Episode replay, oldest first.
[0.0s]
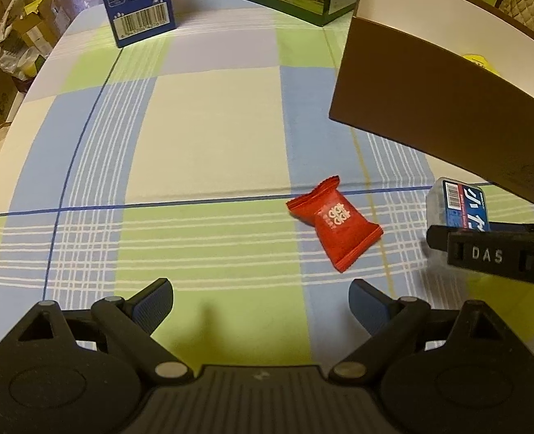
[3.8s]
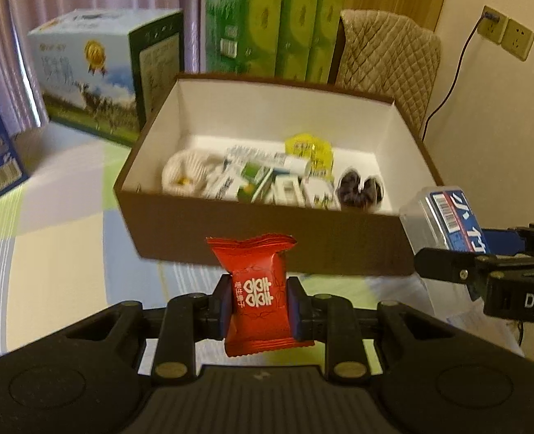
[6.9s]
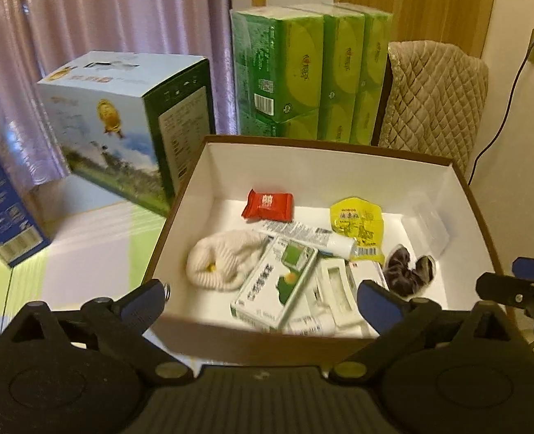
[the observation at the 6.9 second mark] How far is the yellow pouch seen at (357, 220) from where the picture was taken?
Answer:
~40.2 centimeters
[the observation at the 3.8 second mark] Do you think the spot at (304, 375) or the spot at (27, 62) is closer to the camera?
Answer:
The spot at (304, 375)
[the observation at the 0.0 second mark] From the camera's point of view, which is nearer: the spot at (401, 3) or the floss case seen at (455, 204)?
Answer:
The floss case seen at (455, 204)
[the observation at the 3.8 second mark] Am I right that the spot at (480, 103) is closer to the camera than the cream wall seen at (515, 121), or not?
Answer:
No
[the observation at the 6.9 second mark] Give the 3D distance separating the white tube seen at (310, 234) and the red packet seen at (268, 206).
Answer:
~6.9 centimeters
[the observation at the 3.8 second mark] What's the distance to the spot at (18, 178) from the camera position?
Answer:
~37.0 centimeters
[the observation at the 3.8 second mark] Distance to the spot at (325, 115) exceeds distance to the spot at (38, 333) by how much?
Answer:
~19.7 centimeters
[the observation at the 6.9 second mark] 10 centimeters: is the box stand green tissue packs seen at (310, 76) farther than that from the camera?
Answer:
Yes
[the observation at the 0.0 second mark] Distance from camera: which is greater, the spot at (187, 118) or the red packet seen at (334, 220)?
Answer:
The spot at (187, 118)
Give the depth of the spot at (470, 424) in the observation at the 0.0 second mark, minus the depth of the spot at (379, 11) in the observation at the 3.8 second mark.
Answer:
-52.5 centimeters
